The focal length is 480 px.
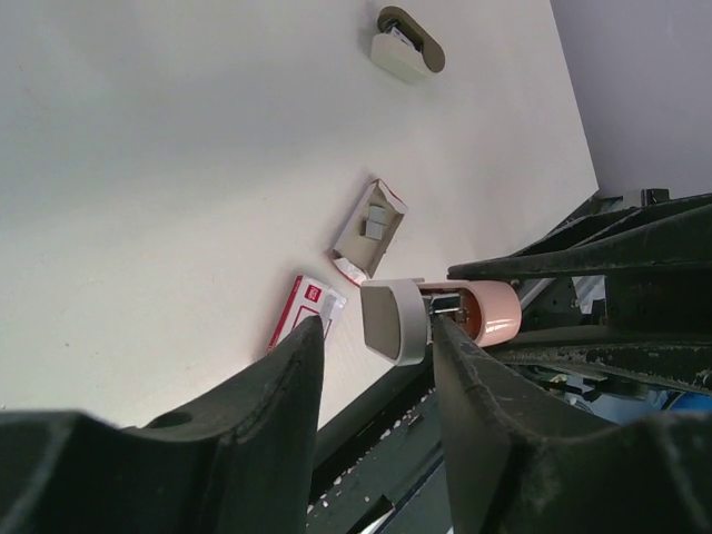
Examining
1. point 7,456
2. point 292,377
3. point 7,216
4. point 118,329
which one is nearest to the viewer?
point 7,456

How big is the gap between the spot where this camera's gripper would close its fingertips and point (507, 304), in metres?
0.043

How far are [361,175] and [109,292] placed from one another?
19.7 centimetres

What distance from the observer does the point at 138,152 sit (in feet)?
0.916

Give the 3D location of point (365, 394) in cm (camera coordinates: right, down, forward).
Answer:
(0.8, 9.9, 37.1)

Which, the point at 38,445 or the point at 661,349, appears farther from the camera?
the point at 661,349

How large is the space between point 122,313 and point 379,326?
17.5 centimetres

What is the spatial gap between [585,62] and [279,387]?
68.7 cm

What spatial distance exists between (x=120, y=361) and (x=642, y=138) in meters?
0.657

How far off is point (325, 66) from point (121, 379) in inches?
10.04

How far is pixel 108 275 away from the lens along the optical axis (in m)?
0.266

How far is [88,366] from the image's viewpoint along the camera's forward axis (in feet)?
0.847

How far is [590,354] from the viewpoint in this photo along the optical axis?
5.90 inches

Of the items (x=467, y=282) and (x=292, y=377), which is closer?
(x=292, y=377)

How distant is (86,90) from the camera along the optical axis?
0.869 feet

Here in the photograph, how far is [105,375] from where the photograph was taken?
0.862 feet

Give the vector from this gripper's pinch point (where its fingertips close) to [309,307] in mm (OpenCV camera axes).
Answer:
(-38, 9, 178)

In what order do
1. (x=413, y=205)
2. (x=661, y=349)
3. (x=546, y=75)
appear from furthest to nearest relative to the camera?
(x=546, y=75)
(x=413, y=205)
(x=661, y=349)

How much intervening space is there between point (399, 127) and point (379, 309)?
0.282 metres

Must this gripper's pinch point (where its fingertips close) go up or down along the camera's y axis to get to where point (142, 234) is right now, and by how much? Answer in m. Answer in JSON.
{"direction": "up", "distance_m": 0.037}

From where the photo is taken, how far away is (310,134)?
0.351m

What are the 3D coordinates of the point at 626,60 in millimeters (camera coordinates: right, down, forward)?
(346, -263, 590)

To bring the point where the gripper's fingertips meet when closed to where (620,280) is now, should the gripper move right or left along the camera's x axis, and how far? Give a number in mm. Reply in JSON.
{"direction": "right", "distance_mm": 100}

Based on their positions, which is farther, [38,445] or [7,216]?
[7,216]

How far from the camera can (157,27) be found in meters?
0.289

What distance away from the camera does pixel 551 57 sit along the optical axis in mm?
570

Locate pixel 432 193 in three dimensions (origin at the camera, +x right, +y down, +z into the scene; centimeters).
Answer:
(6.9, -6.6, 42.7)
